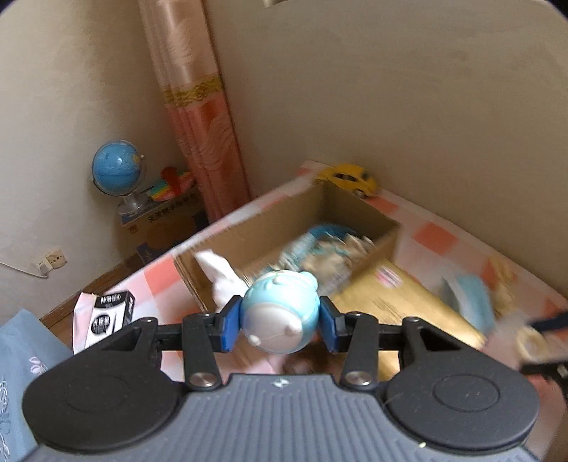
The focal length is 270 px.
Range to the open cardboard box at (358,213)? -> 33.2 cm
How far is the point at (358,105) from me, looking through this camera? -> 39.5 cm
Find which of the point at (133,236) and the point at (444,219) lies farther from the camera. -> The point at (133,236)
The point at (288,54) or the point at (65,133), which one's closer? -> The point at (288,54)
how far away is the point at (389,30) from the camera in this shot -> 26.4 cm
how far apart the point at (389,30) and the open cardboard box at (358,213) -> 27.8 cm
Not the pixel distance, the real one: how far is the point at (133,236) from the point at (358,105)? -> 87.8 cm
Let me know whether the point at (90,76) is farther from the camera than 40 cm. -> Yes
